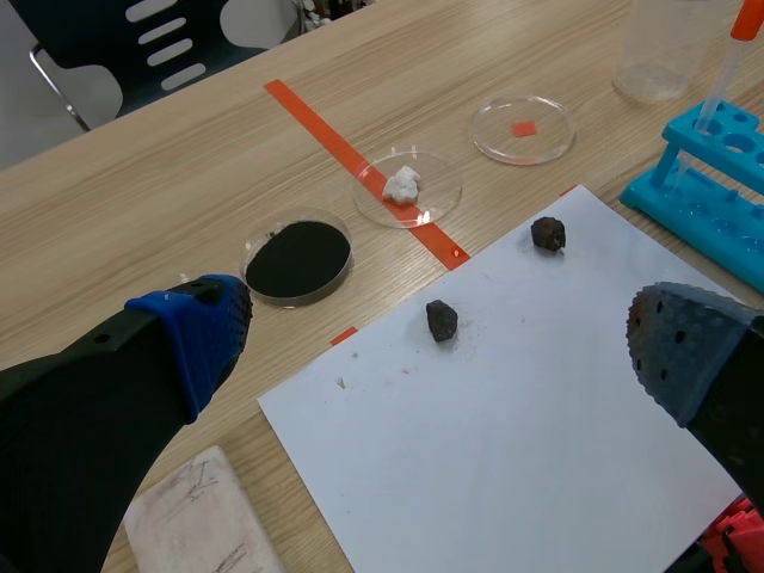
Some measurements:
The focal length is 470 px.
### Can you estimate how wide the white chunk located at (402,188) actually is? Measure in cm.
Around 2.6 cm across.

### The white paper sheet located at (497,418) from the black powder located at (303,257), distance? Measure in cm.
Roughly 18.7 cm in a straight line.

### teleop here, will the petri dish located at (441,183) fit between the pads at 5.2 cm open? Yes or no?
No

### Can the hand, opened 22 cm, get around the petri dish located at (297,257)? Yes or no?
Yes

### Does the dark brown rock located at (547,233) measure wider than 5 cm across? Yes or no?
No

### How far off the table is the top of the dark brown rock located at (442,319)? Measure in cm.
It reaches 1.9 cm.

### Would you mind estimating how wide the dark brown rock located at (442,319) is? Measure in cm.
Roughly 1.9 cm.

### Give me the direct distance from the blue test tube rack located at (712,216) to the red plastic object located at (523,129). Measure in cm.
Just about 17.2 cm.

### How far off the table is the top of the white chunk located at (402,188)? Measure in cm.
Its top is 1.6 cm up.

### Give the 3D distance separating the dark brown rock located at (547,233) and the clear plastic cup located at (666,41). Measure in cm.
Best guess: 22.0 cm.

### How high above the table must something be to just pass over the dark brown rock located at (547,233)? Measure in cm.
It reaches 2.1 cm.

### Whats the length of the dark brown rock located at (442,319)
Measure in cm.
My estimate is 2.7 cm.

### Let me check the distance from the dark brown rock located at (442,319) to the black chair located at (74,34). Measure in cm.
Roughly 97.6 cm.

